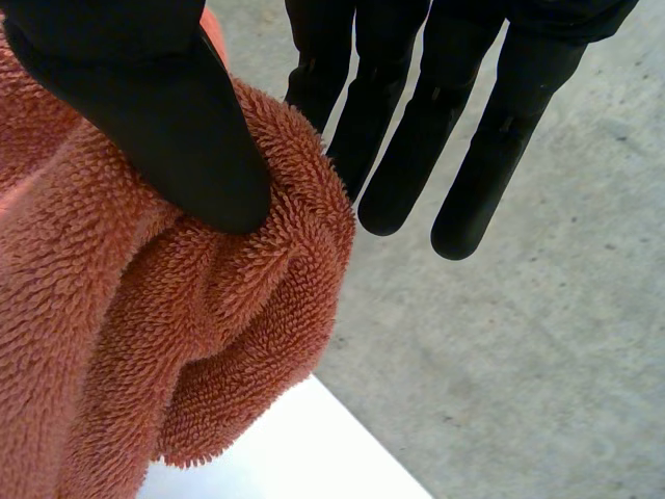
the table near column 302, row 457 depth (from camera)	494 mm
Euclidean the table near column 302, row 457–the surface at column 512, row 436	314 mm
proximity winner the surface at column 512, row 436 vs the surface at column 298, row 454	the surface at column 298, row 454
